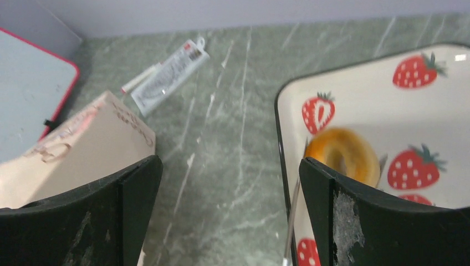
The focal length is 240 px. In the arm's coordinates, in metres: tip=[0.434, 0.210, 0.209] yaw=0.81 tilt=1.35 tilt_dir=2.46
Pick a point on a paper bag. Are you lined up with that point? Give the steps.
Paper bag: at (103, 139)
Going straight down, the gripper lands at: (285, 209)
Error right in the picture ~ -0.187 m
Error up in the picture ~ 0.069 m
Picture right, in the arm's axes = (cos(yaw), sin(yaw)) = (cos(0.81), sin(0.81)) = (0.689, 0.724)
Picture up, in the arm's axes = (-sin(yaw), cos(yaw)) = (-0.724, 0.689)
Move = error right * picture right + error up * picture up = -0.187 * (0.689, 0.724) + 0.069 * (-0.724, 0.689) = (-0.179, -0.088) m
Goal = tip + move = (0.434, 0.210) + (-0.179, -0.088) = (0.255, 0.122) m
Distance to move = sqrt((-0.179)**2 + (-0.088)**2) = 0.199 m
Lined up (within 0.02 m)? 0.199 >= 0.02, so no
